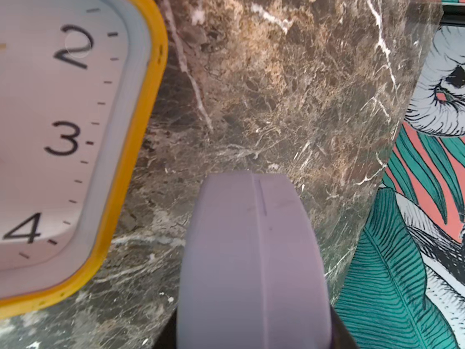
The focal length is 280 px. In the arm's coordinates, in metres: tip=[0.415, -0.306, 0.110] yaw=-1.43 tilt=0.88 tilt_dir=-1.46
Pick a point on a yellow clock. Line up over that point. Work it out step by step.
Yellow clock: pixel (13, 42)
Where the gripper would land: (120, 202)
Error right in the picture ≈ -0.026 m
Error up in the picture ≈ 0.079 m
Picture right, in the arm's axes = (cos(yaw), sin(yaw)) = (cos(-1.43), sin(-1.43)) = (0.140, -0.990)
Picture up, in the arm's axes = (-sin(yaw), cos(yaw)) = (0.990, 0.140)
Move = error right * picture right + error up * picture up = -0.026 * (0.140, -0.990) + 0.079 * (0.990, 0.140) = (0.075, 0.037) m
Goal = tip + move = (0.415, -0.306) + (0.075, 0.037) = (0.490, -0.269) m
Length of the move = sqrt(0.075^2 + 0.037^2) = 0.084 m
Lined up already (within 0.02 m)? 0.084 >= 0.02, so no
